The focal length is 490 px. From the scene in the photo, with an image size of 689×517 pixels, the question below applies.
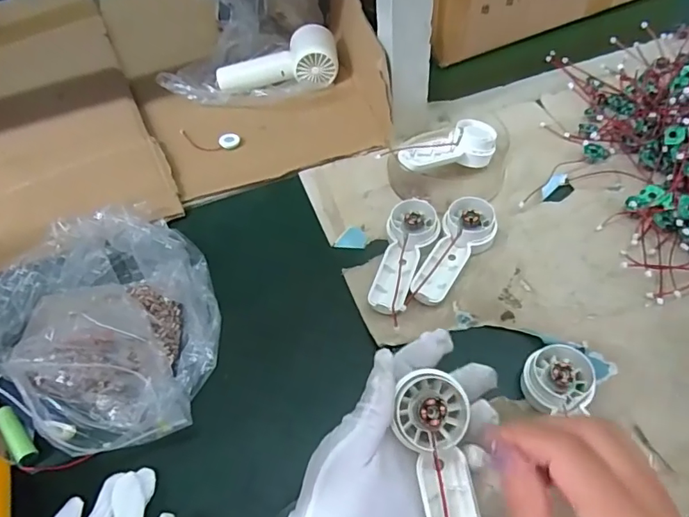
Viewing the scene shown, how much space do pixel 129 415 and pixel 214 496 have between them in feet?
0.292

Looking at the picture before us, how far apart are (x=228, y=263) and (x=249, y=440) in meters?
0.162

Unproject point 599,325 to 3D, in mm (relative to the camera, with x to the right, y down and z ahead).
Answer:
(203, 54, 390)

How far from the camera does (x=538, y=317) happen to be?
0.398 m

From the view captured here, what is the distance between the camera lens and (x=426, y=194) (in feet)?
1.587

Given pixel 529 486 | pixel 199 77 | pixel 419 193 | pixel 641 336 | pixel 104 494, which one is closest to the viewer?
pixel 529 486

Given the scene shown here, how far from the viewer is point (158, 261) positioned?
42.2 cm

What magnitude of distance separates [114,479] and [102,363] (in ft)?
0.309

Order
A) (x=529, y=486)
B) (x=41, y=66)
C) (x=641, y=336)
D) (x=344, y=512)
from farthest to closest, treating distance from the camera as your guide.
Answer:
(x=41, y=66)
(x=641, y=336)
(x=344, y=512)
(x=529, y=486)

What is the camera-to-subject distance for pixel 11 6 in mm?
756

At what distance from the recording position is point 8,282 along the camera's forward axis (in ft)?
1.400

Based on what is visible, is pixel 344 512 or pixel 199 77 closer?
pixel 344 512

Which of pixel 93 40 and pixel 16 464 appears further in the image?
pixel 93 40

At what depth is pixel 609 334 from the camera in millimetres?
386

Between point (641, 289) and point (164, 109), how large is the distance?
55.9 centimetres

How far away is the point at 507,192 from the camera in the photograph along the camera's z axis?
0.478m

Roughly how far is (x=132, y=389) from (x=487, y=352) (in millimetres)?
284

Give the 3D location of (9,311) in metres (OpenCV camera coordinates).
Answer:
(-0.285, 0.045, 0.420)

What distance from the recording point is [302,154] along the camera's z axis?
1.769 feet

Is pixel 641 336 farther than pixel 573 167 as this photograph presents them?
No

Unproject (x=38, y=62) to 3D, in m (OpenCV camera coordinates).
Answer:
(-0.447, -0.286, 0.719)

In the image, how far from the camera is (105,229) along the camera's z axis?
1.425 ft

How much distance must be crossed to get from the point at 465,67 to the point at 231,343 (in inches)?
18.37
